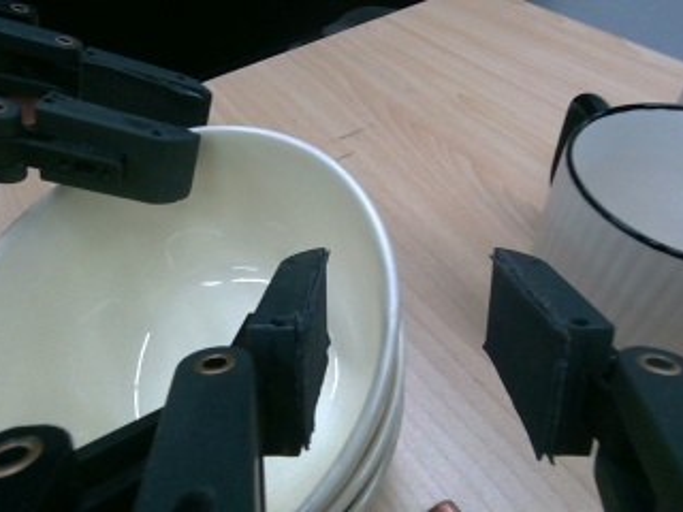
dist the bowl near x=112, y=278 to the surface at x=432, y=199: 19.3 cm
the surface at x=344, y=41 vs the surface at x=107, y=417 depth delta: 27.9 cm
the surface at x=470, y=77/the surface at x=67, y=203 farther from lens: The surface at x=470, y=77
closest to lens, the bowl near x=112, y=278 or the surface at x=432, y=199: The bowl near x=112, y=278
dist the surface at x=641, y=340 to the surface at x=470, y=77: 28.7 cm
measured depth of the surface at x=272, y=163: 14.7 cm
